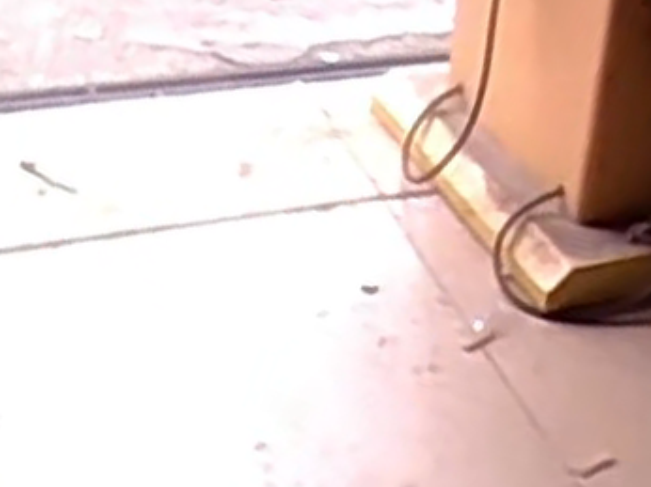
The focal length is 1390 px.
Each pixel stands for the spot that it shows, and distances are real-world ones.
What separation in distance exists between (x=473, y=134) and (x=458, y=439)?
1.435ft

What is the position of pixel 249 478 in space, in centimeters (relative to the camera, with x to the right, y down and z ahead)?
(-6.0, 18.8, 113.5)

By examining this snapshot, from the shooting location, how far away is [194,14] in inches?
79.73

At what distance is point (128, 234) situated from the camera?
1.44 meters

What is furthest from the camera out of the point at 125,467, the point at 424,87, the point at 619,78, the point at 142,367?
the point at 424,87

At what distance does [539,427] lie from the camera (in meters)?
1.21

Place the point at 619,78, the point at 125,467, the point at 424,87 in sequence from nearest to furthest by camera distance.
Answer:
the point at 125,467 → the point at 619,78 → the point at 424,87

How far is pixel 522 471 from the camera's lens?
1.16 meters

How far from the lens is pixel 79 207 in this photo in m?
1.47

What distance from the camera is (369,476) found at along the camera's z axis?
114.9cm

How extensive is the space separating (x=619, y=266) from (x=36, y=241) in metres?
0.58

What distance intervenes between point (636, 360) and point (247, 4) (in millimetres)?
1015

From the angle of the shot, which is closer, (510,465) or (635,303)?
(510,465)

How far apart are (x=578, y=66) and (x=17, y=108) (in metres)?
0.65

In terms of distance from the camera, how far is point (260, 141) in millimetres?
1572

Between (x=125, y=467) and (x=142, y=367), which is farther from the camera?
(x=142, y=367)

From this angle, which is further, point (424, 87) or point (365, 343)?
point (424, 87)

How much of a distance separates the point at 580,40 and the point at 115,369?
2.134 ft

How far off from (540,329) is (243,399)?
30.0 cm

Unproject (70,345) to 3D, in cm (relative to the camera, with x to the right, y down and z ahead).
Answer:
(-22.4, 8.9, 126.5)

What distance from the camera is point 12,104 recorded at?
1.63 meters

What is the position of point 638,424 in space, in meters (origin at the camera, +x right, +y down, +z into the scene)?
(0.278, 0.161, 1.223)

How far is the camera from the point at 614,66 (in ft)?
4.58
